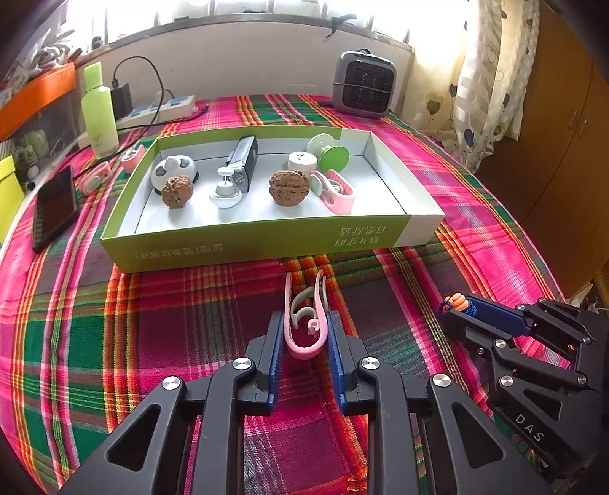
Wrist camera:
Input: Estimate depth: the point at x=385, y=337.
A) 22.1 cm B) 4.5 cm C) 13.0 cm D) 7.6 cm
Output: C) 13.0 cm
Input: I need the actual distance from the point at x=104, y=279 to the point at x=239, y=242, not the on-screen one.
A) 6.7 cm B) 11.2 cm C) 4.0 cm
Output: B) 11.2 cm
Input: Checking: how far is the point at x=303, y=313 from the point at x=233, y=172?
A) 16.7 cm B) 24.6 cm C) 7.7 cm D) 11.4 cm
Output: D) 11.4 cm
Input: Need to know if the point at x=104, y=279 is further from the camera than the point at x=467, y=279.
A) No B) Yes
Output: A) No
Input: Does the gap between the lens and the point at x=411, y=310 exceed 7 cm?
A) No B) Yes
Output: B) Yes
Input: What distance is the point at x=303, y=313 from the camera at?
A) 6.3 cm B) 12.9 cm C) 26.4 cm D) 54.3 cm
Output: B) 12.9 cm
Input: How far apart, point to point, are the point at x=411, y=310 and the point at x=467, y=279?
A) 13.2 cm B) 7.3 cm
Output: B) 7.3 cm
